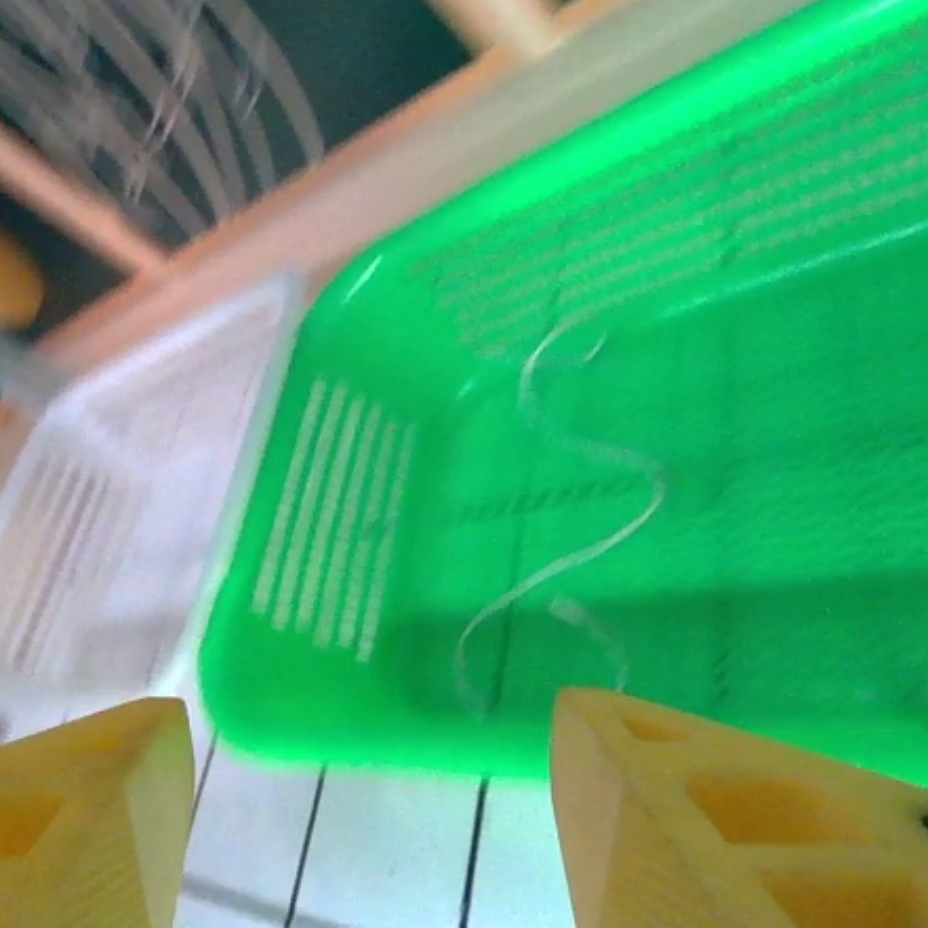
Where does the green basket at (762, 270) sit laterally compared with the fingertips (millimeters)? Just about 176 mm to the right.
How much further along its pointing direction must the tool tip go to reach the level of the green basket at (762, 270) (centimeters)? About 28.3 cm, forward only.
